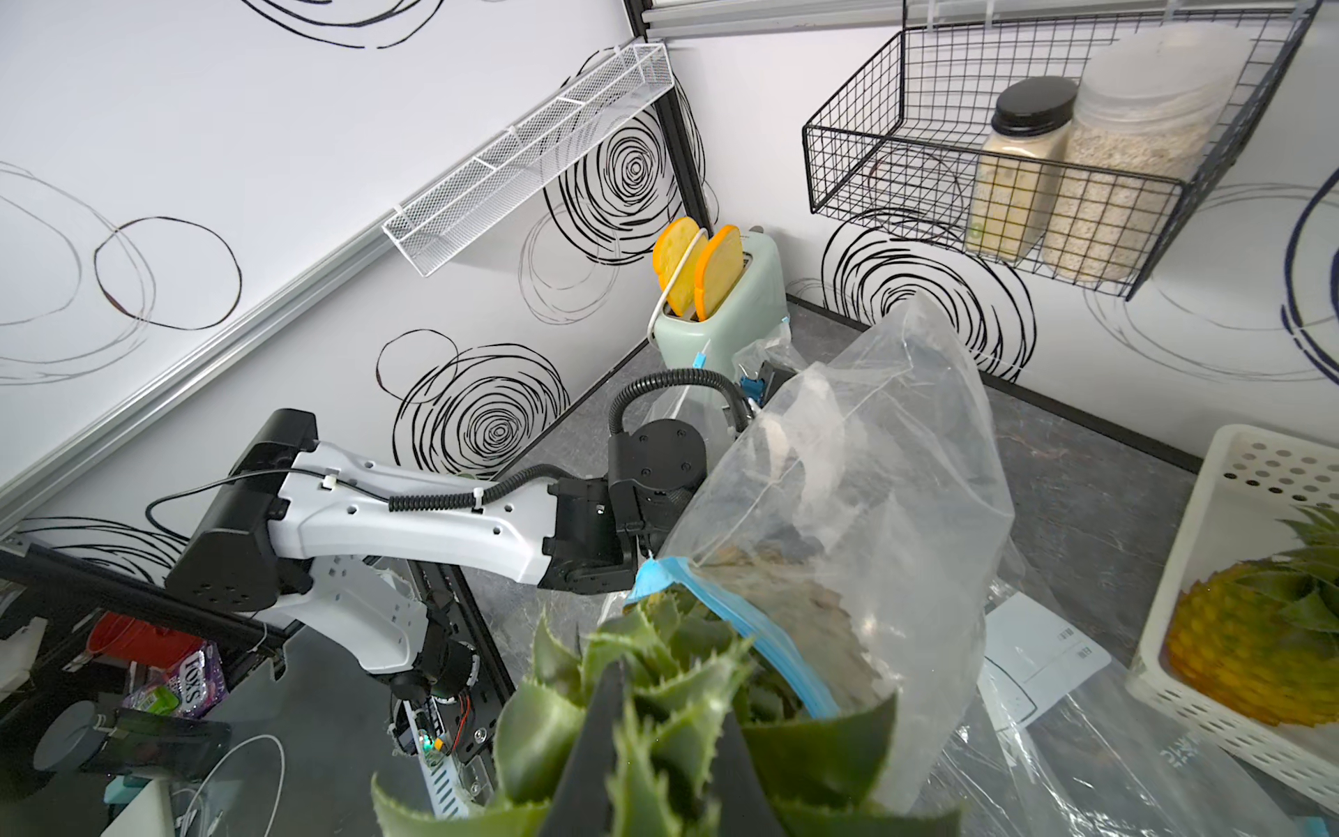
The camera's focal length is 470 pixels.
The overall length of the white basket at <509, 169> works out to 459 millimetres.
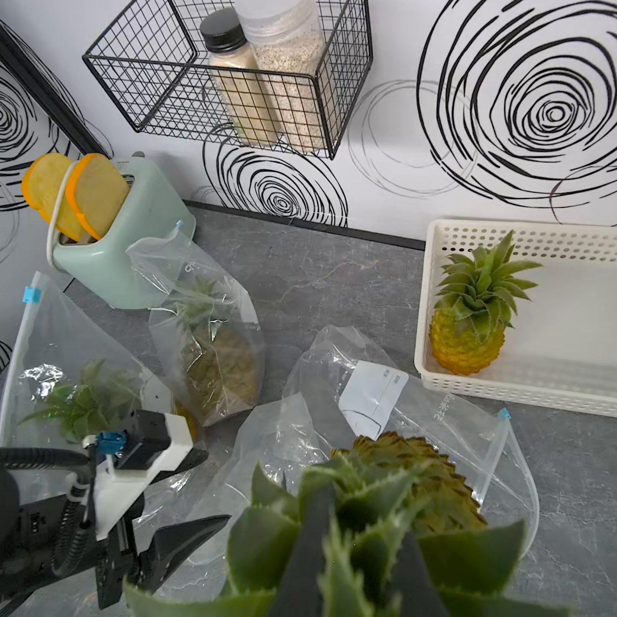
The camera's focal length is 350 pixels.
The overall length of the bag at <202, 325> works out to 250 millimetres.
